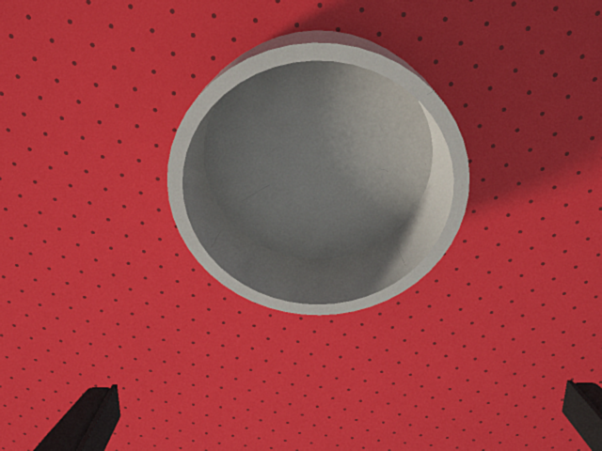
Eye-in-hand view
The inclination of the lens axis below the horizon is 60°.
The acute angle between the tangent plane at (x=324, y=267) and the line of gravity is 6°.
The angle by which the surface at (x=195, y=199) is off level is 87°.
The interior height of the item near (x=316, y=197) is 2.5 centimetres.
